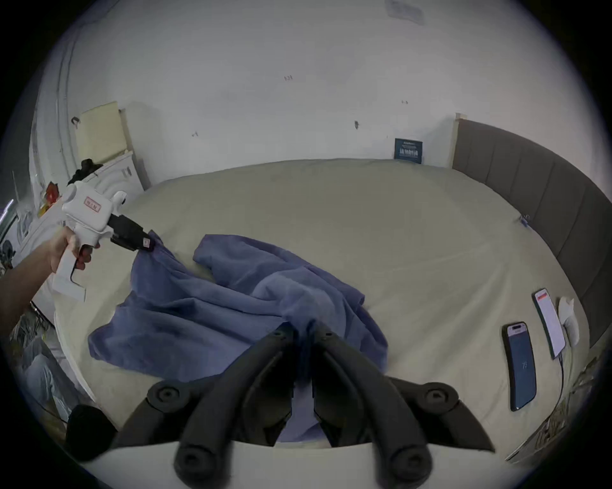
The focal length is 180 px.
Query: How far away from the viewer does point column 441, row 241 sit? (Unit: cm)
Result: 31.0 cm.
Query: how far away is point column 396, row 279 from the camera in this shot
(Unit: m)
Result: 0.260 m.
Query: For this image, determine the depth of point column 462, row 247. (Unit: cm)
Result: 28.7 cm.
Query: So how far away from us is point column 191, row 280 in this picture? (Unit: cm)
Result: 23.9 cm.
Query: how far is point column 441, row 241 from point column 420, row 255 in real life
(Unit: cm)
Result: 8.1 cm.
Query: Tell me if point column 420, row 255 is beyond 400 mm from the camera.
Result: Nope.
